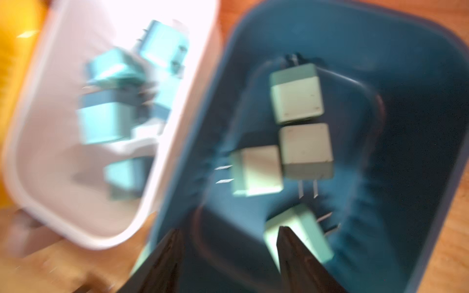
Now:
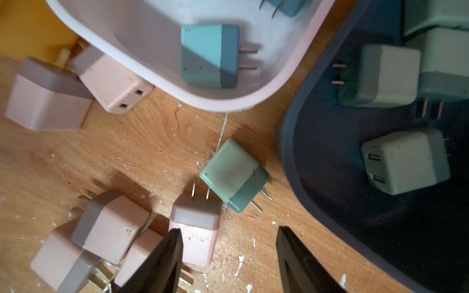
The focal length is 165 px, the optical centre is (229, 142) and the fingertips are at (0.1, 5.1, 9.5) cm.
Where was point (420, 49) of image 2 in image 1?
[276, 145]
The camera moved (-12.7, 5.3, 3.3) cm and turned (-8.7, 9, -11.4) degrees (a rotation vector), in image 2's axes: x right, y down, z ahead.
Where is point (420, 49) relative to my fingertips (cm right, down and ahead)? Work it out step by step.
Same point in image 1: (276, 145)
Lens distortion: small
Corrected for the turn = (276, 145) rotated by (8.7, -9, 11.4) degrees = (250, 127)
Disparity in x = 250 - 420 = -170 px
Pixels from centre = 250 - 229 = 21 px
Depth = (focal length × move right - pixels from centre × move ahead) / disparity = (165 × (-12.7) - 21 × 3.3) / (-170) = (-2095.5 - 69.3) / (-170) = -2164.8 / (-170) = 12.7 cm
Right of the camera ≈ 14.8 cm
Down from the camera ≈ -6.6 cm
From the fingertips = (right, down, depth) - fingertips = (14.8, -6.6, 12.7) - (0.1, 5.1, 9.5) = (14.7, -11.7, 3.2) cm
If I closed now, would that point be between the fingertips? no
